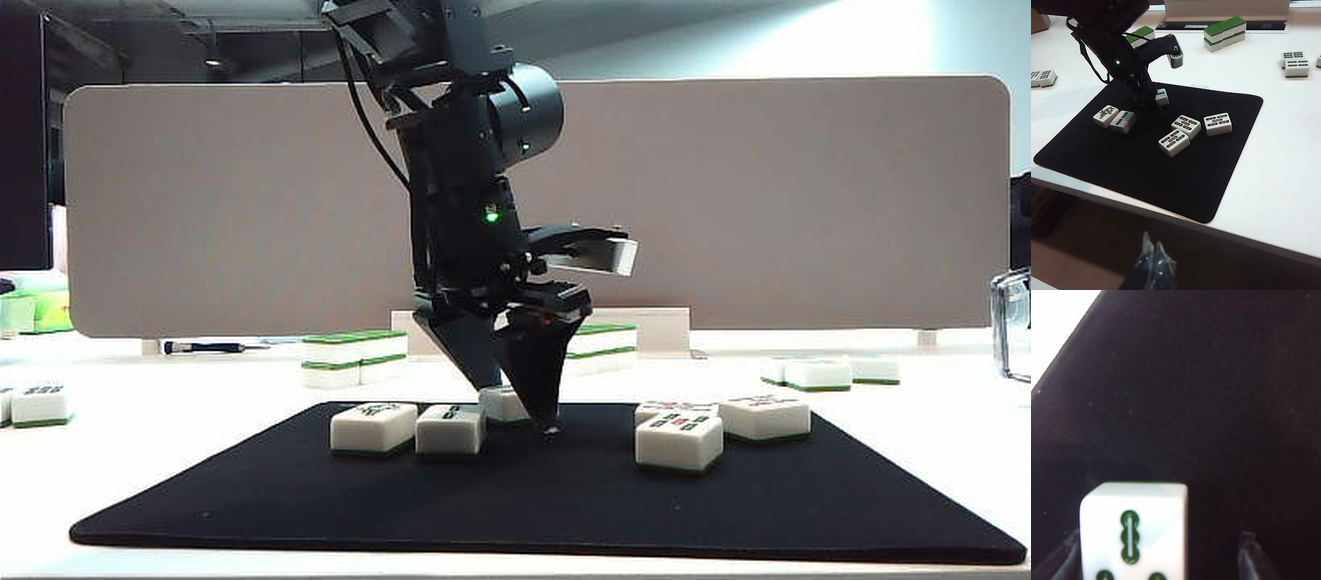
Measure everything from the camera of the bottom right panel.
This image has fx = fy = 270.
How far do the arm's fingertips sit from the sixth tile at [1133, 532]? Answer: Close to 13mm.
